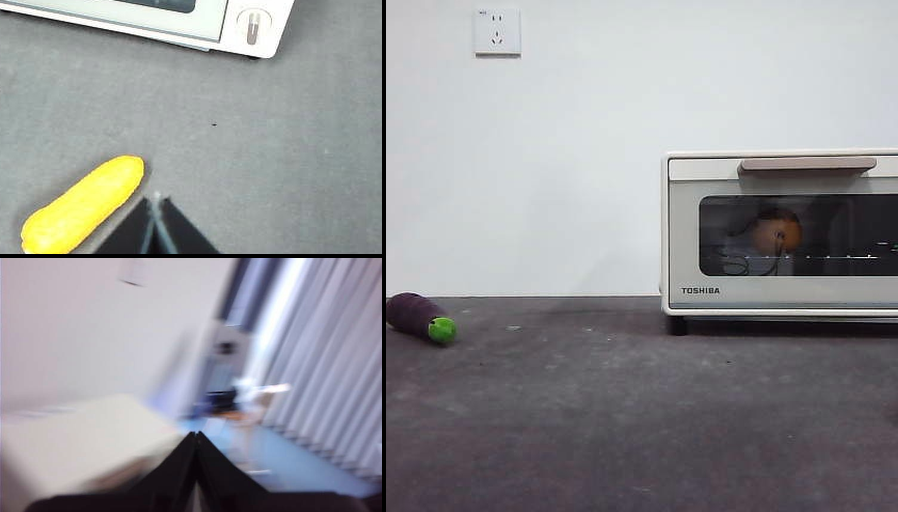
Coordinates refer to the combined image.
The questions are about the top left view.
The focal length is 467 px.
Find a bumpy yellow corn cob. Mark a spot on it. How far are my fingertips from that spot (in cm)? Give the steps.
Where the fingertips would meet: pixel (158, 208), depth ≈ 13.4 cm
Bumpy yellow corn cob: pixel (81, 207), depth ≈ 41.0 cm
Ahead = object depth − fingertip depth = 41.0 − 13.4 = 27.6 cm
Right of the fingertips ≈ -6.8 cm
Down from the fingertips ≈ 5.3 cm
Straight-line distance = √(ahead² + right² + down²) = √(27.6² + (-6.8)² + 5.3²) = 28.9 cm
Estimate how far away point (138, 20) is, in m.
0.54
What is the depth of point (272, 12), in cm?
48.5
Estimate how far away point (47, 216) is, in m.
0.40
